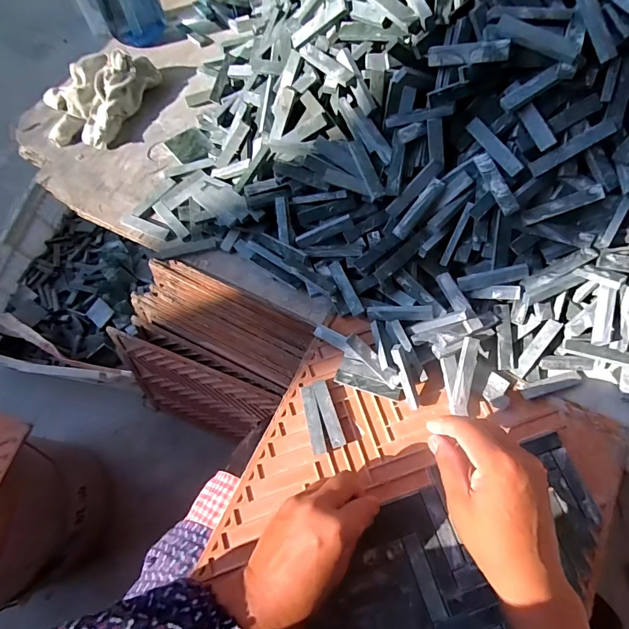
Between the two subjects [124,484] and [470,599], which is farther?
[124,484]

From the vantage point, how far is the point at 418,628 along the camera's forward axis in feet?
1.03

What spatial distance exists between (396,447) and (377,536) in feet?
0.25

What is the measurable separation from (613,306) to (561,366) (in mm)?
71

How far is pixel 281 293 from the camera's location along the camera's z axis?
0.42m

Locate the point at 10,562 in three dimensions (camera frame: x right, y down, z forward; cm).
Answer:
(-38.0, 31.0, 50.3)

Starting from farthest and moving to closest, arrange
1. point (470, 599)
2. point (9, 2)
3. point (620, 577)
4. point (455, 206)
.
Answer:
point (9, 2) > point (620, 577) > point (455, 206) > point (470, 599)

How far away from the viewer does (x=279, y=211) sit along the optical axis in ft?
1.38

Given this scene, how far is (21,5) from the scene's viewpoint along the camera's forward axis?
134.7cm

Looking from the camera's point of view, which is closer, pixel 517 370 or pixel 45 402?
pixel 517 370

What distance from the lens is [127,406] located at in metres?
0.81

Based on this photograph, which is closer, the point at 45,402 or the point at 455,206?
the point at 455,206

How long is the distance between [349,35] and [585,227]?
26.8cm

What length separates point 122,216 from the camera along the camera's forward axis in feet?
1.48

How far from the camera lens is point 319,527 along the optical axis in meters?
0.28

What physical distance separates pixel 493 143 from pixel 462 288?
12.9 centimetres

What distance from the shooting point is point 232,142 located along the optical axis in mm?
458

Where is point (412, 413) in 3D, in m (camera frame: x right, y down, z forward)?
(0.092, 0.093, 0.377)

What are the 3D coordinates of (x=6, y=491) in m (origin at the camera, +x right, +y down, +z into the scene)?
(-0.353, 0.203, 0.461)

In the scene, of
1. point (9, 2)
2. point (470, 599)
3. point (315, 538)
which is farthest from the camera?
point (9, 2)

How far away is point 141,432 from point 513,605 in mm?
751

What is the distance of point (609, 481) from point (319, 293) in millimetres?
304

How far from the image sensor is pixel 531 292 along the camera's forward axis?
35.9cm
